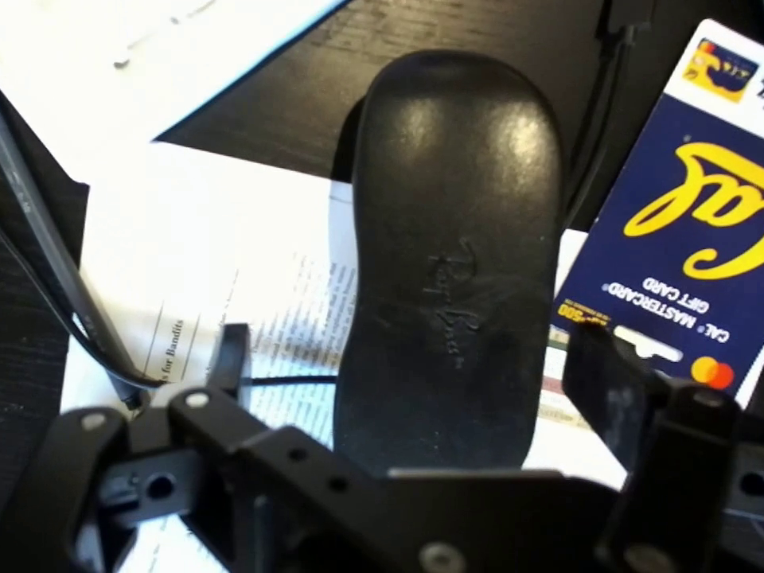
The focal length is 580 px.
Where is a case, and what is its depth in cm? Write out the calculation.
Position in the image: (450, 263)
Endpoints: (356, 258), (553, 272)
Apparent size = √((553 - 356)² + (272 - 258)²) = 197 px
Real size ≈ 6.4 cm
Depth = focal length · real size / apparent size = 580 · 6.4 / 197 = 18.8 cm
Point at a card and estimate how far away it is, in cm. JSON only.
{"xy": [704, 207], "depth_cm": 23.8}
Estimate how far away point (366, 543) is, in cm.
7.1
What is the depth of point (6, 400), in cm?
24.9
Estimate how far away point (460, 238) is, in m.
0.193
